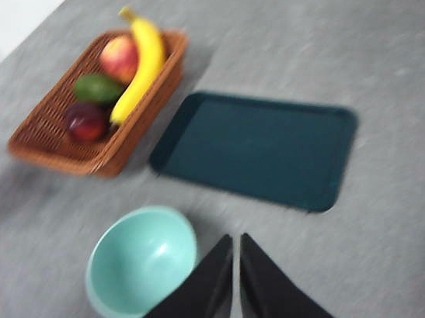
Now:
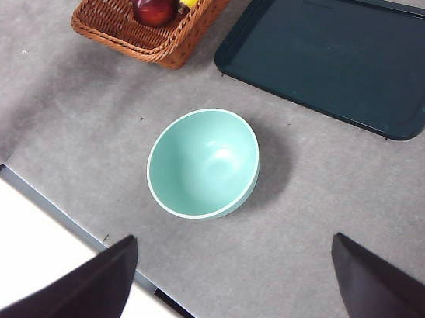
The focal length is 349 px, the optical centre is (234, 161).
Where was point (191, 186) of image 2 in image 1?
[135, 288]
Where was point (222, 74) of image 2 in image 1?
[158, 175]
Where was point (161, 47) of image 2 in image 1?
[96, 160]
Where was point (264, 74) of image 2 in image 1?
[195, 171]
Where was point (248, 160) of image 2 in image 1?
[188, 252]
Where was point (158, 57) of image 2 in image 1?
[92, 170]
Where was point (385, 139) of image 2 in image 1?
[307, 213]
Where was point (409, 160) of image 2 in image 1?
[330, 229]
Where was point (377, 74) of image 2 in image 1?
[291, 159]
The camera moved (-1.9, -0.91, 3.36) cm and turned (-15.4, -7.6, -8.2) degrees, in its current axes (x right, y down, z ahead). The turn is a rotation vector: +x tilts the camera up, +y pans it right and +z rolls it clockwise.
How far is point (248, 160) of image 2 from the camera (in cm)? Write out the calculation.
Same point in image 1: (188, 252)
Lens distortion: small
With the camera's turn undone = (188, 252) rotated by (15.4, 7.6, 8.2) degrees = (230, 152)
Shift in x = 230 - 248 = -18 px
Pixels from centre = 230 - 234 = -4 px
Depth = (focal length * move right - pixels from centre * move ahead) / shift = (349 * (-1.9) - (-4) * 3.36) / (-18) = (-663.1 - (-13.44)) / (-18) = -649.66 / (-18) = 36.1 cm
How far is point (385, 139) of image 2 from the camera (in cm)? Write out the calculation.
Same point in image 1: (307, 213)
Lens distortion: small
With the camera's turn undone = (307, 213) rotated by (15.4, 7.6, 8.2) degrees = (355, 133)
Shift in x = 355 - 385 = -30 px
Pixels from centre = 355 - 234 = 121 px
Depth = (focal length * move right - pixels from centre * move ahead) / shift = (349 * (-1.9) - 121 * 3.36) / (-30) = (-663.1 - 406.56) / (-30) = -1069.66 / (-30) = 35.7 cm
